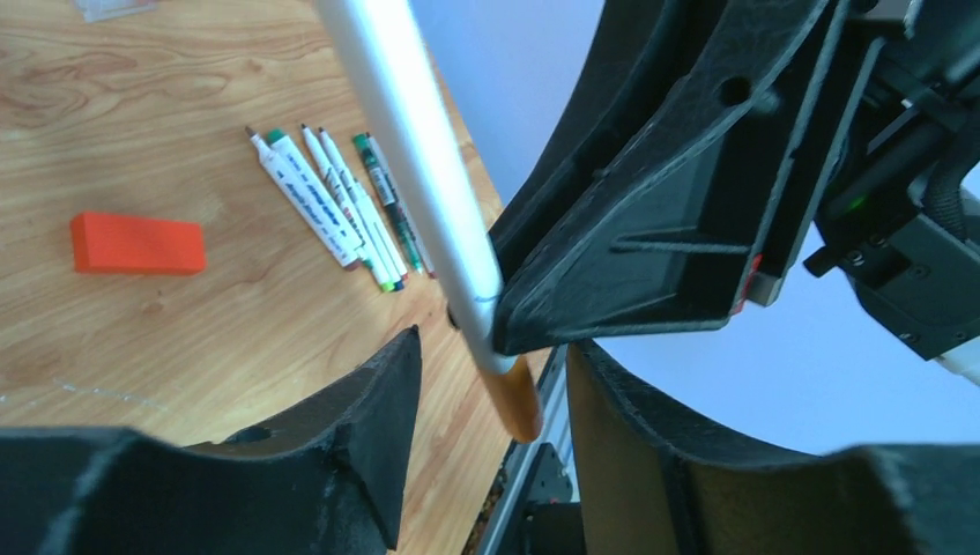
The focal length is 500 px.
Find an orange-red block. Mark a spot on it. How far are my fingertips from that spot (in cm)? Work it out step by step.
Where the fingertips would meet: at (494, 341), depth: about 14.9 cm
Orange-red block: at (124, 243), depth: about 22.1 cm
Ahead = object depth - fingertip depth = 22.1 - 14.9 = 7.2 cm
Right of the fingertips: about -16.6 cm
Down from the fingertips: about -3.5 cm
Straight-line distance = sqrt(ahead^2 + right^2 + down^2) = sqrt(7.2^2 + (-16.6)^2 + (-3.5)^2) = 18.4 cm
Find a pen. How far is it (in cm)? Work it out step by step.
Location: (274, 162)
Opposite edges: (247, 127), (353, 268)
Span in pixels = sqrt((353 - 247)^2 + (268 - 127)^2) = 176 px
Real span: about 11.0 cm
Depth = focal length * real span / span in pixels = 500 * 11.0 / 176 = 31.2 cm
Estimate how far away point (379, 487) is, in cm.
9.2
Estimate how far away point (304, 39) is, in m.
0.380
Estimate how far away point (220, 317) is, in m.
0.264
